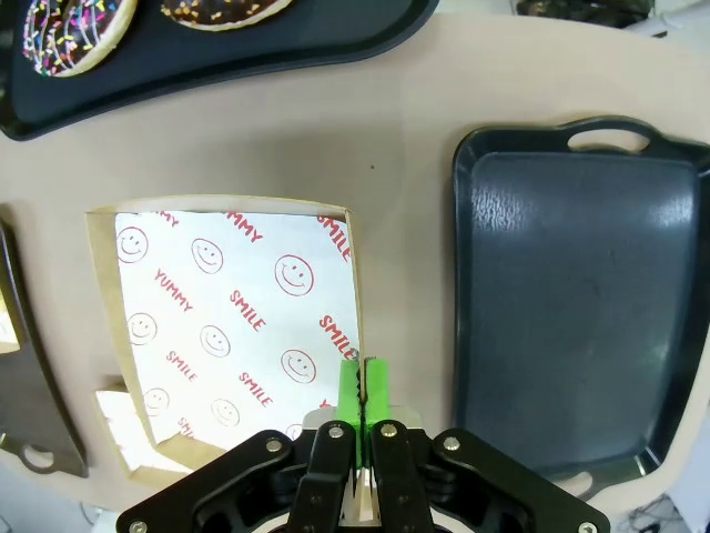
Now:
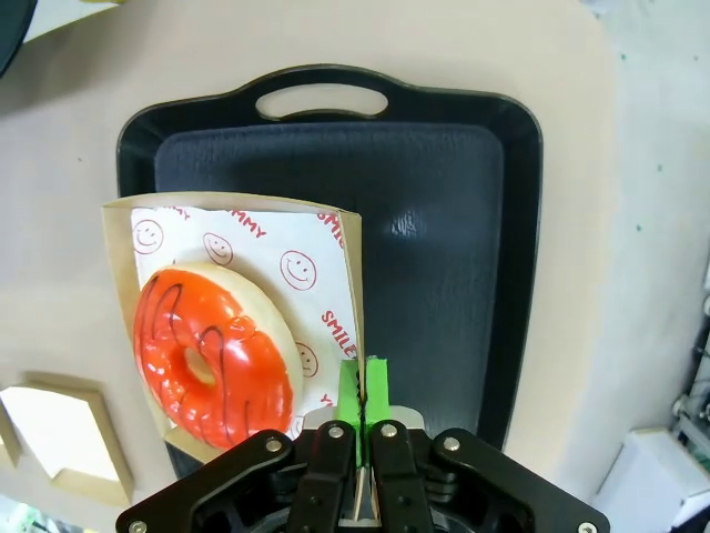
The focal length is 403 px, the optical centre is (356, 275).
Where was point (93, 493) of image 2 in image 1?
hidden
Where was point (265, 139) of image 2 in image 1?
[563, 165]
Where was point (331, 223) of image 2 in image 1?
moved
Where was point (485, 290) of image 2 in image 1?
[685, 278]
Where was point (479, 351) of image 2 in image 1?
[677, 324]
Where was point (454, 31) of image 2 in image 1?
[670, 89]
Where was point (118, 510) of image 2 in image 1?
hidden
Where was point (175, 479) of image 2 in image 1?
hidden
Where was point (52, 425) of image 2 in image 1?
hidden
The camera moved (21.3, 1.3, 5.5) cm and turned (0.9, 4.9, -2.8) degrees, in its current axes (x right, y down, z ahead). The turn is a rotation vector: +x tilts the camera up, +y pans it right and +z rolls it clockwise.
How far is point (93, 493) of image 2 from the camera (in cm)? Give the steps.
In image 1: hidden, so can't triangulate
Depth ≈ 34.3 cm
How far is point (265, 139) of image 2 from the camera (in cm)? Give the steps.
In image 1: (563, 165)
Lens distortion: too large to triangulate
Depth ≈ 26.0 cm
